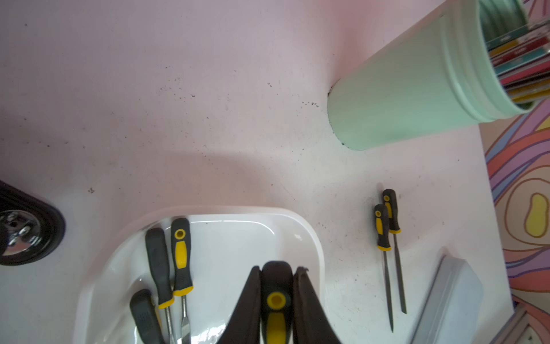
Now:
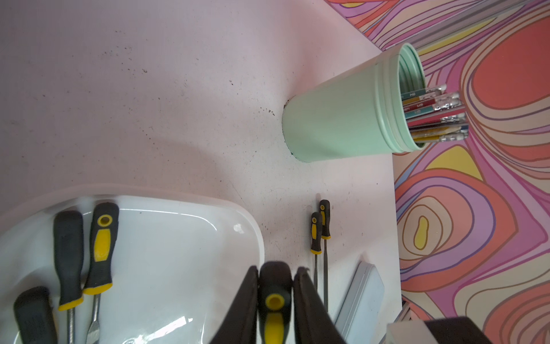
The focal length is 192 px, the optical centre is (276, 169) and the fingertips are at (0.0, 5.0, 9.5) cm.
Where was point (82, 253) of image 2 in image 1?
[168, 262]
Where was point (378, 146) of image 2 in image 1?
[456, 117]
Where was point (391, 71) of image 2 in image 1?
[466, 16]
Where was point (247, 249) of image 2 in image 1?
[305, 250]
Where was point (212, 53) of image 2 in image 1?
[247, 61]
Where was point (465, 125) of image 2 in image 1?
out of view
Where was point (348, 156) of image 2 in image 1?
[415, 136]
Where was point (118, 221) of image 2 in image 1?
[190, 233]
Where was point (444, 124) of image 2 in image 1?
out of view
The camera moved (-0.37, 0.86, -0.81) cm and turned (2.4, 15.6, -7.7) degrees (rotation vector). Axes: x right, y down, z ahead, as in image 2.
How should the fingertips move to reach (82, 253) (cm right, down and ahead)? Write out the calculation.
Same point in image 1: (168, 262)
Lens distortion: small, but non-square pixels can throw off triangulation
Depth ≈ 13.7 cm
Right of the camera ≈ -13.8 cm
Down from the camera ≈ 5.6 cm
From the fingertips = (right, down, depth) − fingertips = (-13.8, 5.6, 13.7) − (0.0, 5.0, 9.5) = (-13.8, 0.6, 4.2) cm
Is that point where the fingertips would close? no
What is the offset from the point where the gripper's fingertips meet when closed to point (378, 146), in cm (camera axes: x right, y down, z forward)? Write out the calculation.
Same point in image 1: (456, 117)
Lens distortion: small
Without the rotation = (456, 117) rotated by (-2.4, -15.6, 7.7) degrees = (379, 151)
Disparity in y = 151 − 146 = 5 px, too small to triangulate
Depth ≈ 20.8 cm
Right of the camera ≈ 11.1 cm
Down from the camera ≈ -2.3 cm
From the fingertips = (right, down, depth) − fingertips = (11.1, -2.3, 20.8) − (0.0, 5.0, 9.5) = (11.1, -7.3, 11.3) cm
Is that point where the fingertips would close? no
